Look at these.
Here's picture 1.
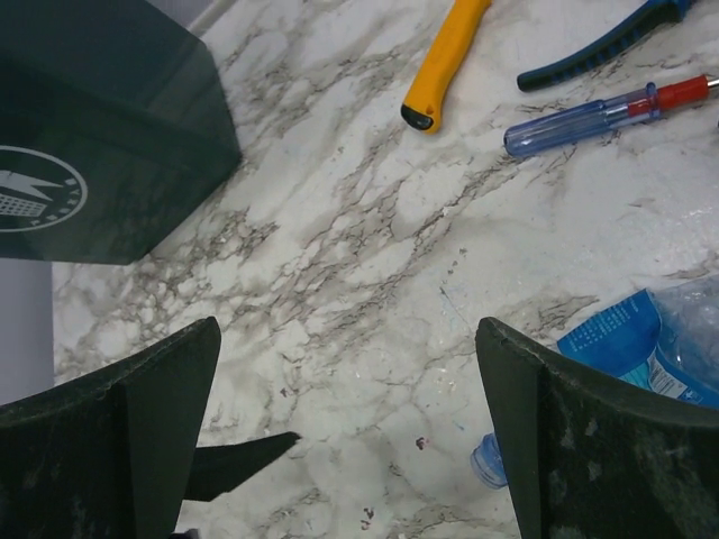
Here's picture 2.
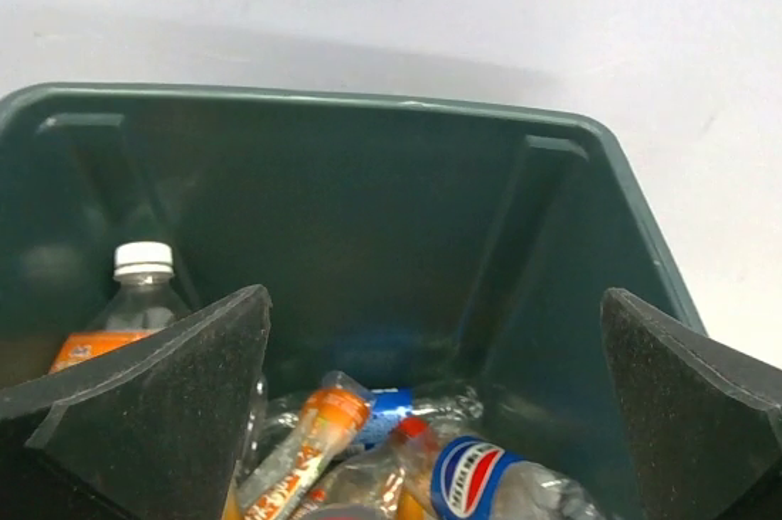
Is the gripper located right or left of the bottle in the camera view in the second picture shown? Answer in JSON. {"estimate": "left"}
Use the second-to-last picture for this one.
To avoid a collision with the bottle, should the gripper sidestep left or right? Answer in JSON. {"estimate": "left"}
